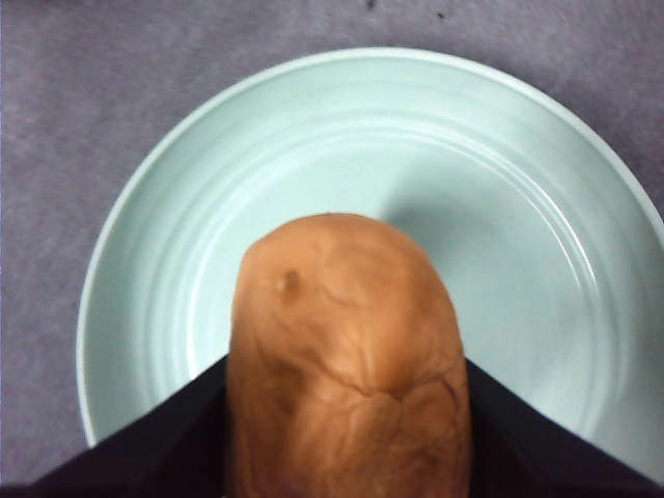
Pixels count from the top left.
<question>I'd like the distance from the camera to point (518, 328). Answer in cm. Number only.</question>
<answer>16.0</answer>
<question>Does point (118, 77) or point (159, 214) sit farther from the camera?</question>
<answer>point (118, 77)</answer>
<question>Let me know the depth of point (274, 395). Answer in cm. Number only.</question>
<answer>8.4</answer>
<question>Which is the more faraway one, point (623, 312) or point (71, 43)?</question>
<answer>point (71, 43)</answer>
